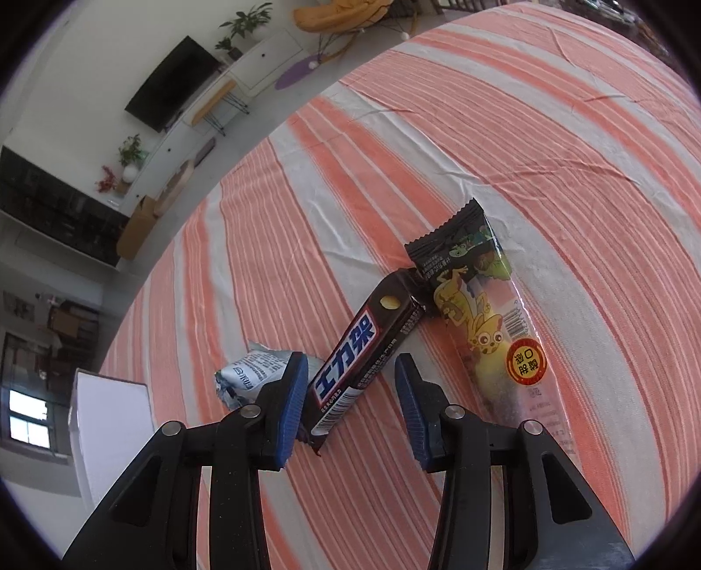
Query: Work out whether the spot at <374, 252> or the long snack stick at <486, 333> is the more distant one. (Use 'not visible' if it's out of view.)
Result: The spot at <374, 252>.
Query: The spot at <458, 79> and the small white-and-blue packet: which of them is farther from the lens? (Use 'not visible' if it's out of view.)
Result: The spot at <458, 79>.
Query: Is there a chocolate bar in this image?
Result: Yes.
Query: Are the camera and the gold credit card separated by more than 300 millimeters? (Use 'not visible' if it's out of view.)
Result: not visible
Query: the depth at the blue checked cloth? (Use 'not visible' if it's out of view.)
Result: not visible
